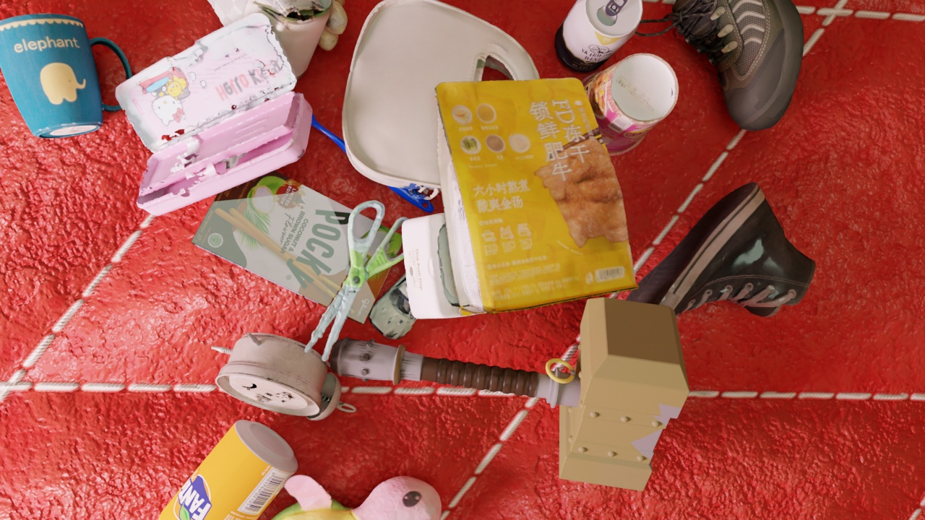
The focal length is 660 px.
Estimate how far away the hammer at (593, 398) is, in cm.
65.7
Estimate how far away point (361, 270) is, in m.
0.65
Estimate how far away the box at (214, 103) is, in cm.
64.4
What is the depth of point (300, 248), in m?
0.67
